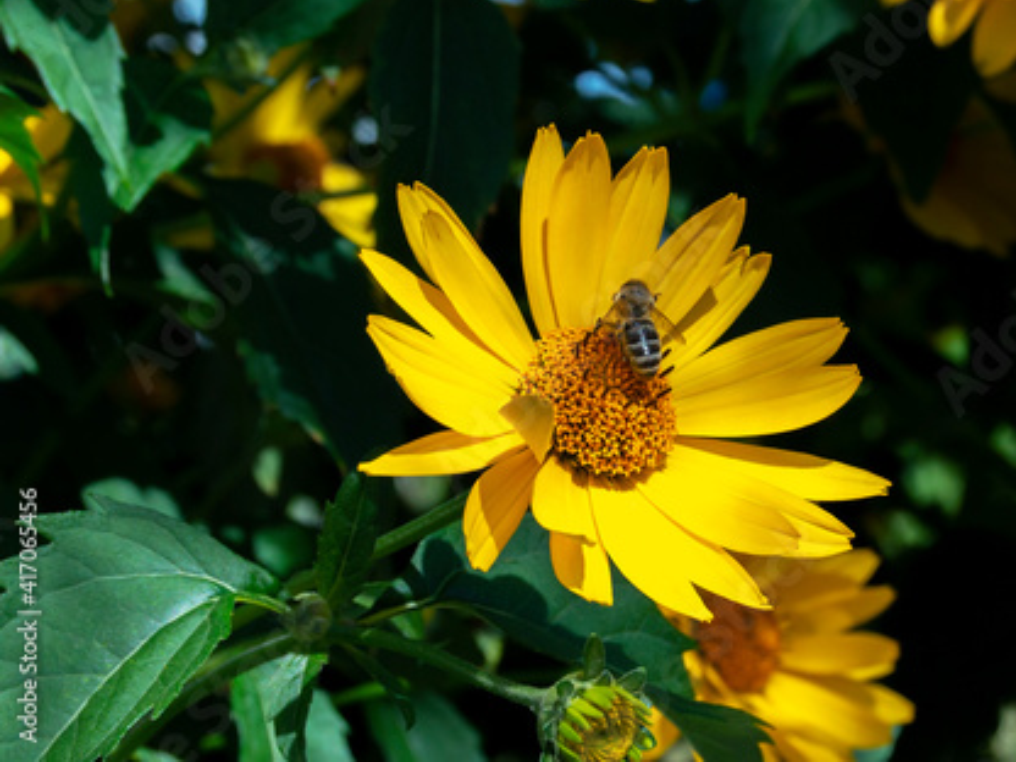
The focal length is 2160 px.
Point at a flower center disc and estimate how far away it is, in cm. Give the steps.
Pixel: (602, 404)
Edge pixels: (543, 338), (658, 467)
Apparent size = sqrt((658 - 543)**2 + (467 - 338)**2) = 173 px
Real size ~ 2.2 cm
Depth = focal length * real size / apparent size = 2160 * 2.2 / 173 = 27.5 cm
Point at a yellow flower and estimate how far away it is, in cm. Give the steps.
Pixel: (597, 401)
Edge pixels: (401, 206), (831, 553)
Apparent size = sqrt((831 - 401)**2 + (553 - 206)**2) = 553 px
Real size ~ 6.8 cm
Depth = focal length * real size / apparent size = 2160 * 6.8 / 553 = 26.6 cm
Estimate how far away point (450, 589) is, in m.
0.26
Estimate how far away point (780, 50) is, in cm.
31.1
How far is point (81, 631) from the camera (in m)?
0.24
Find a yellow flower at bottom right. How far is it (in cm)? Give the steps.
Pixel: (802, 660)
Edge pixels: (672, 621), (890, 670)
Apparent size = sqrt((890 - 672)**2 + (670 - 621)**2) = 223 px
Real size ~ 3.4 cm
Depth = focal length * real size / apparent size = 2160 * 3.4 / 223 = 32.9 cm
